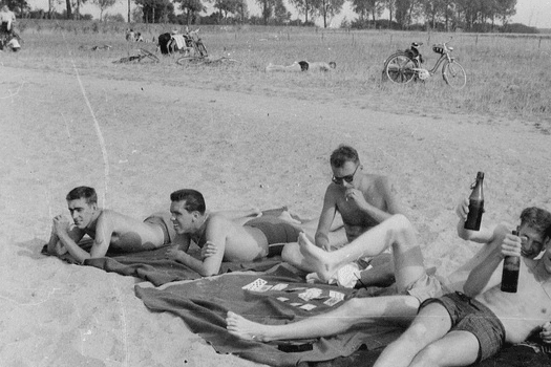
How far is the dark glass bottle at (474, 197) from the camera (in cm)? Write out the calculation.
Edges: (482, 171), (471, 231)
Real size ≈ 40.4 cm
Size in the image = sqrt((482 - 471)^2 + (231 - 171)^2) = 61 px
Focal length ≈ 650 px
Distance from the camera = focal length * real size / size in the image = 650 * 40.4 / 61 = 430.5 cm
